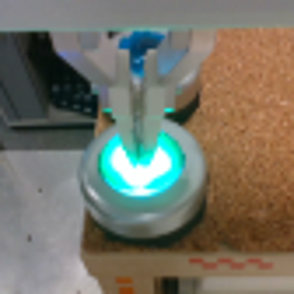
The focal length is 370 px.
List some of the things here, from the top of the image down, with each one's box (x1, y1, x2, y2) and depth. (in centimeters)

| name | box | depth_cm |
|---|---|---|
| black computer keyboard | [28, 32, 98, 119] | 180.3 |
| round silver push light | [80, 119, 206, 238] | 17.9 |

